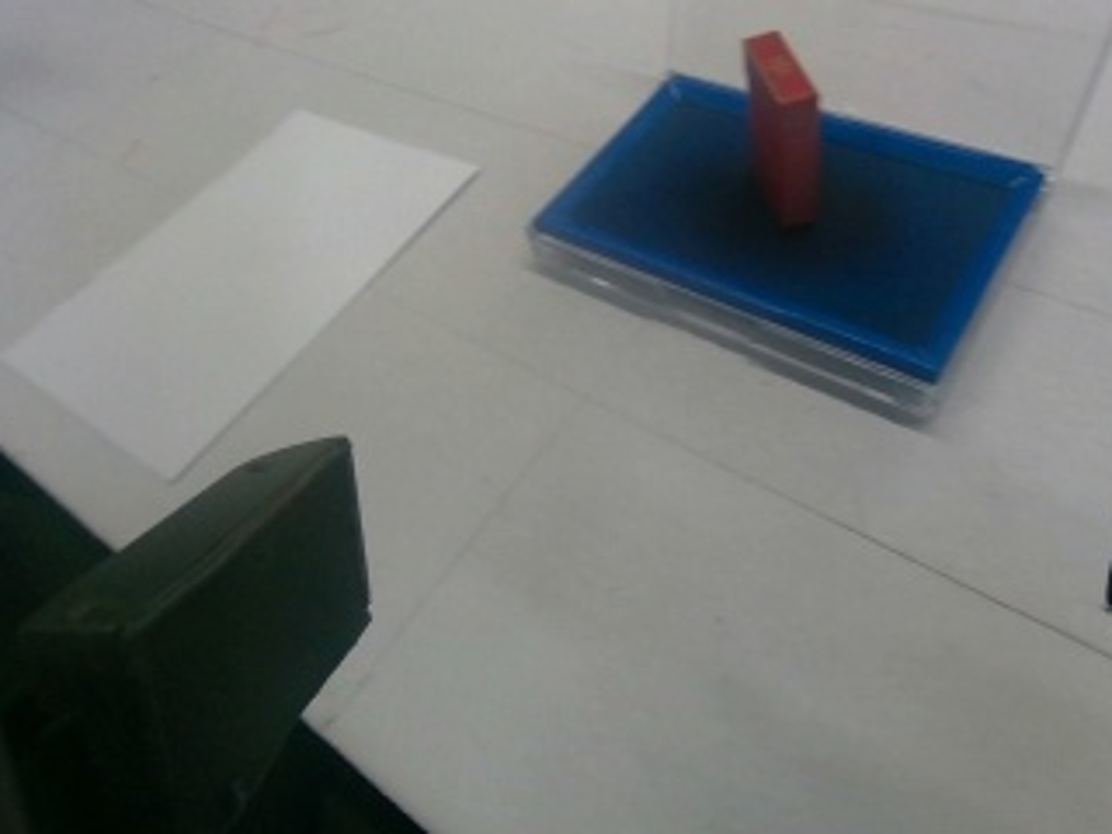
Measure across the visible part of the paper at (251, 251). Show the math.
Real span ~ 14.7 cm
Endpoints: (86, 419), (366, 135)
Span in the image = sqrt((366 - 86)**2 + (419 - 135)**2) = 399 px
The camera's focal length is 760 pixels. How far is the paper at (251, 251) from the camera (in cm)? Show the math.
Distance from the camera = focal length * real span / span in the image = 760 * 14.7 / 399 = 28.0 cm
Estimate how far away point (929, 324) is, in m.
0.196
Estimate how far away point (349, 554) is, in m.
0.086
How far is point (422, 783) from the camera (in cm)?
16.9
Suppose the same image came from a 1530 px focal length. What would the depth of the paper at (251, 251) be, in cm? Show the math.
Distance from the camera = focal length * real span / span in the image = 1530 * 14.7 / 399 = 56.4 cm
